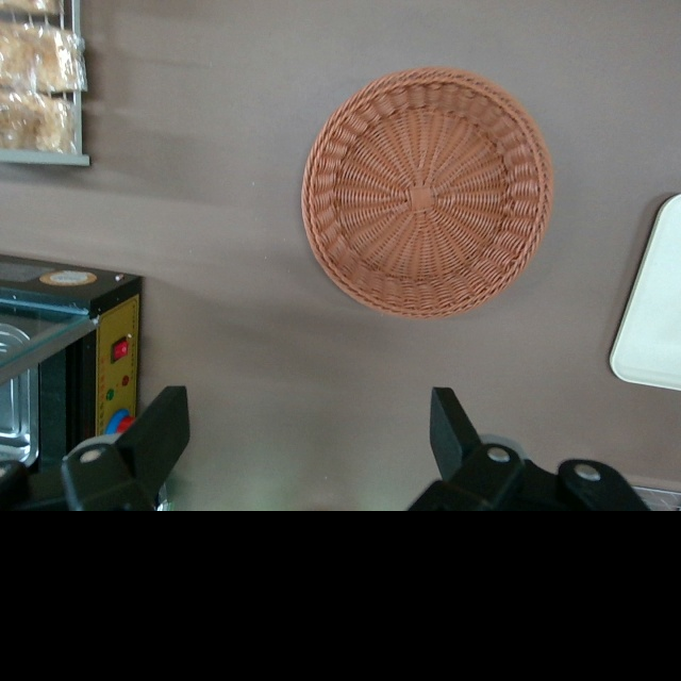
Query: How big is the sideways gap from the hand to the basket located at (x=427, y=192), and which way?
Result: right: 4.7 in
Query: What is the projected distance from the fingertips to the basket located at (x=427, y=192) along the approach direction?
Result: roughly 14.7 in
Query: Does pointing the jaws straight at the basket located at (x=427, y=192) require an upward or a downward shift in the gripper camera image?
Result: up
